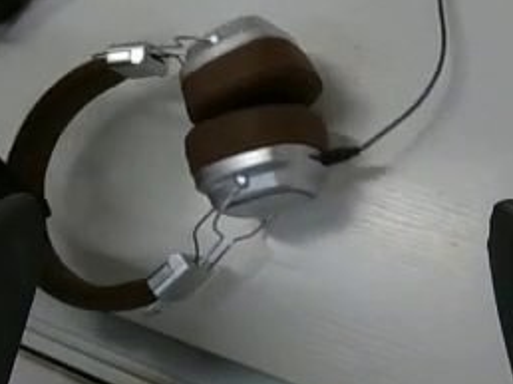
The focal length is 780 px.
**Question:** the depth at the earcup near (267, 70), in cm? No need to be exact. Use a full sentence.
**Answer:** The depth of the earcup near (267, 70) is 41 centimeters.

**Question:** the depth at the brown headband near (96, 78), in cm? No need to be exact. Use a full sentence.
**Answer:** The depth of the brown headband near (96, 78) is 48 centimeters.

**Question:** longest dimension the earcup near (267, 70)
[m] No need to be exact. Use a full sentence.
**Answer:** The estimated length of the earcup near (267, 70) is 0.07 meters.

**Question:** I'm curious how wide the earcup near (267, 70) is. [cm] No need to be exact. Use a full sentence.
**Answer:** The true width of the earcup near (267, 70) is 3 centimeters.

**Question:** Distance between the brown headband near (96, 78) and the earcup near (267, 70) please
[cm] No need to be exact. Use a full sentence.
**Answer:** The estimated distance from the earcup near (267, 70) to the brown headband near (96, 78) is 13 centimeters.

